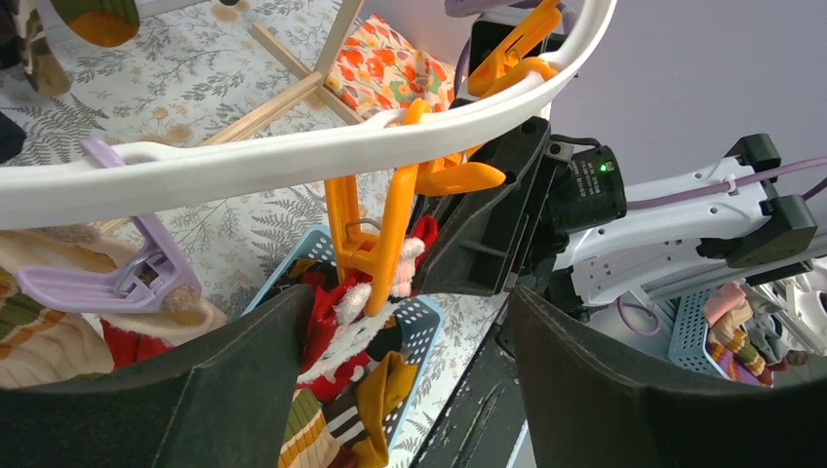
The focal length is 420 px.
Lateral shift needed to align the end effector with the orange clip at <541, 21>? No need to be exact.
Roughly 6 centimeters to the right.
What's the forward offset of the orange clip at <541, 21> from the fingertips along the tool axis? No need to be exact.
11 centimeters in the pointing direction.
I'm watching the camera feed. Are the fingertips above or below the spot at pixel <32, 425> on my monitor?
The fingertips appear above the spot at pixel <32, 425> in the photo.
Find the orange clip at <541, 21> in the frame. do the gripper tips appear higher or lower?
The gripper tips are lower in the frame.
